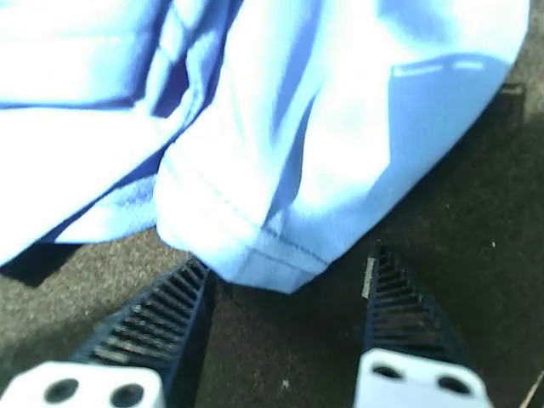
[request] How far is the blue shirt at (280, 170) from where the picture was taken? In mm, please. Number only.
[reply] 111
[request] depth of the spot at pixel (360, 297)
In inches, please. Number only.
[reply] 5.5
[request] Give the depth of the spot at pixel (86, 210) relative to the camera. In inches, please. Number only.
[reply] 4.9
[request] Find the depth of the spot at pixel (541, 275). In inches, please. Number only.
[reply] 5.3
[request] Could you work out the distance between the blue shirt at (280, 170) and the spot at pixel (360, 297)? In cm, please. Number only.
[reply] 5.9
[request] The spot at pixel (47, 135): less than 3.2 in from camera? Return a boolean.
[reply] false
